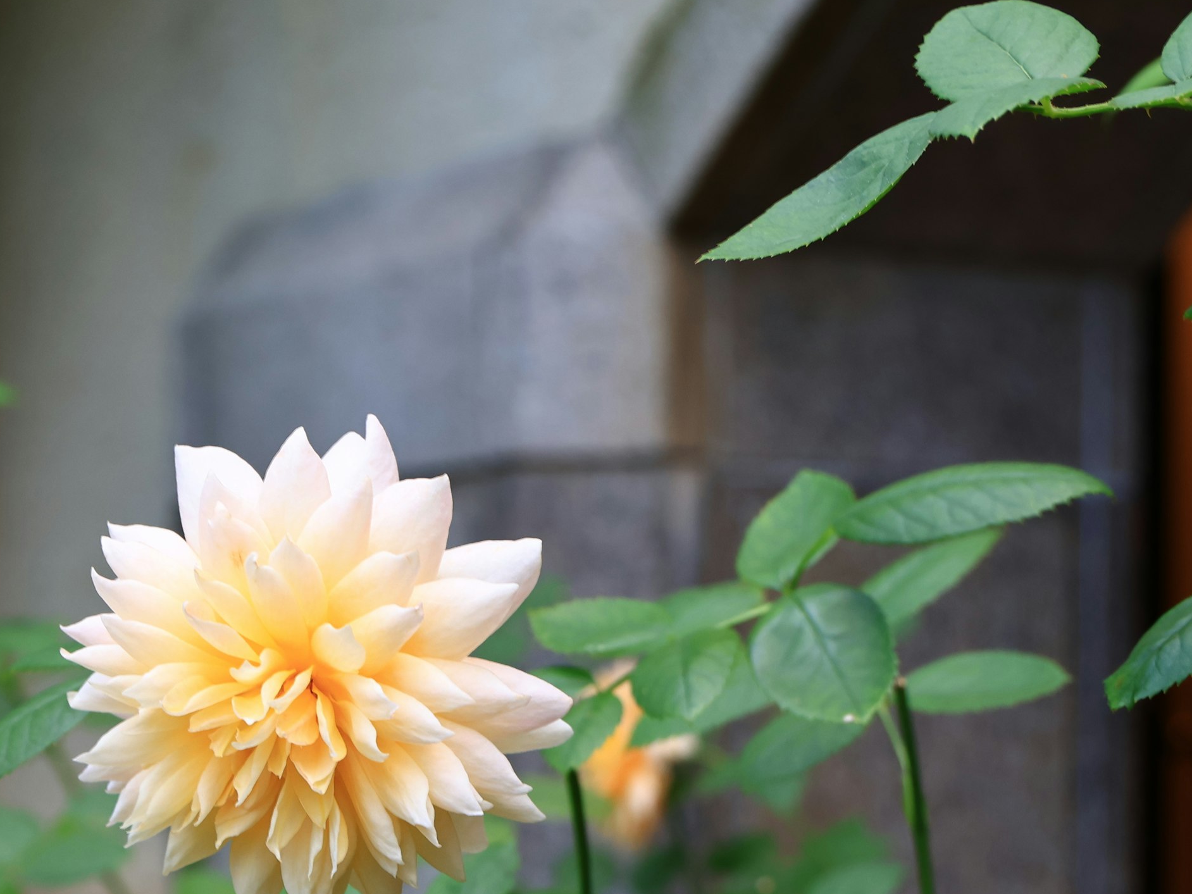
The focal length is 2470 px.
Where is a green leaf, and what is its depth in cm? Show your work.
Location: (964, 501)
Opposite edges: (841, 523), (1098, 479)
Size in pixels = √((1098 - 841)² + (523 - 479)²) = 261 px
Physical size ≈ 6.3 cm
Depth = focal length × physical size / size in pixels = 2470 × 6.3 / 261 = 59.6 cm
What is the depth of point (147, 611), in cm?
53.4
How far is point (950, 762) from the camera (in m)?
1.165
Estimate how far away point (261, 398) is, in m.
1.294
